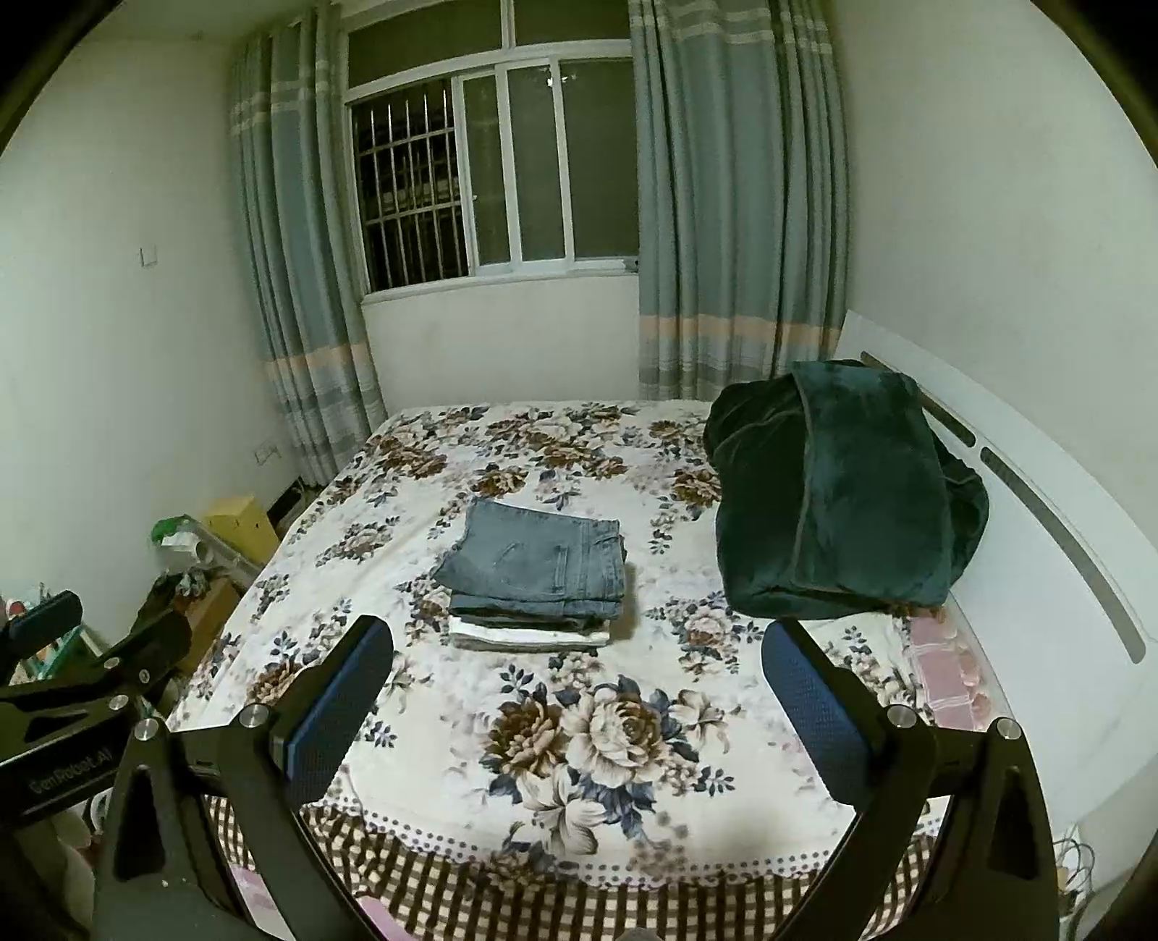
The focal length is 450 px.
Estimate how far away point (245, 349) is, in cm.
167.6
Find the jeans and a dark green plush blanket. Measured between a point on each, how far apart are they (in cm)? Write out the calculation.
Jeans: at (540, 562), depth: about 79.5 cm
Dark green plush blanket: at (840, 500), depth: about 81.2 cm
Offset in the image plane: about 62.4 cm
Depth offset = 81.2 - 79.5 = 1.7 cm
Distance = sqrt(offset in the image plane^2 + depth offset^2) = sqrt(62.4^2 + 1.7^2) = 62.4 cm
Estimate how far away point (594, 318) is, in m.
1.766
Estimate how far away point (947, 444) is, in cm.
93.9
